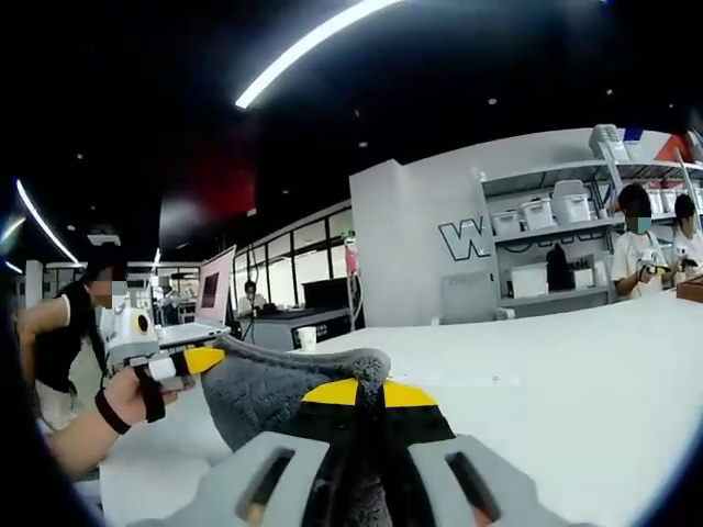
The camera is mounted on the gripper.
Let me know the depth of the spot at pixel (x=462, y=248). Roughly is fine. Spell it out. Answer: two hundred fifty-one centimetres
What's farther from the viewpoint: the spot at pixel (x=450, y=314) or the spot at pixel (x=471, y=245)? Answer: the spot at pixel (x=471, y=245)
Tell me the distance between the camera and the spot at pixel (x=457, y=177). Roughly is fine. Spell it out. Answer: two hundred fifty centimetres
